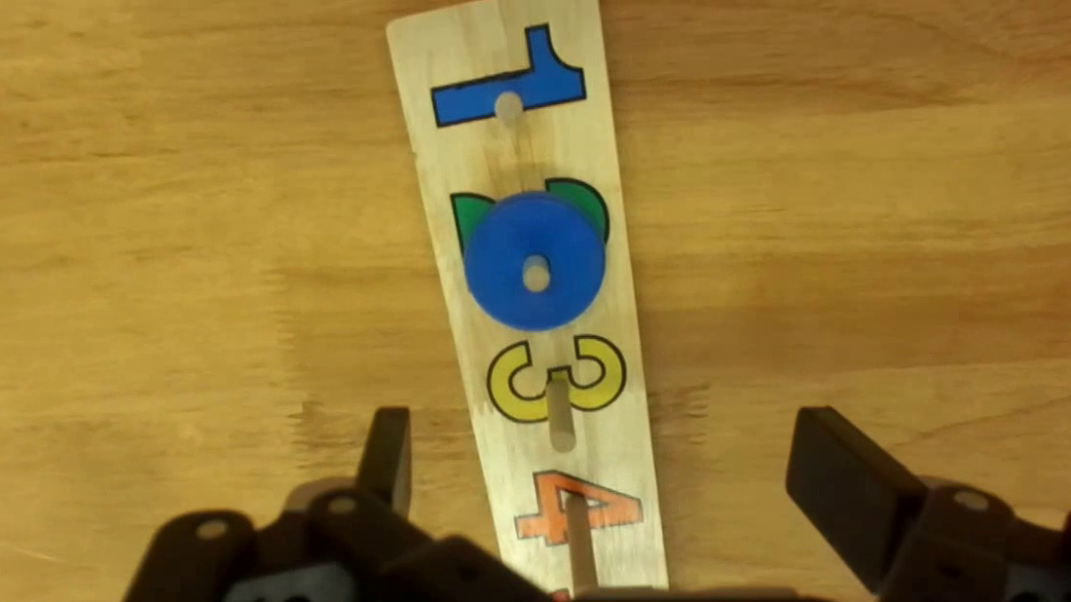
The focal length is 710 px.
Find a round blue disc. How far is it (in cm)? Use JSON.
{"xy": [535, 225], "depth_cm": 19.0}
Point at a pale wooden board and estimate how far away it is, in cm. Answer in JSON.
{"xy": [457, 45], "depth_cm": 18.6}
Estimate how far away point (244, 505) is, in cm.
24.7
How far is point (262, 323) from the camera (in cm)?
22.2
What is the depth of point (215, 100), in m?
0.198
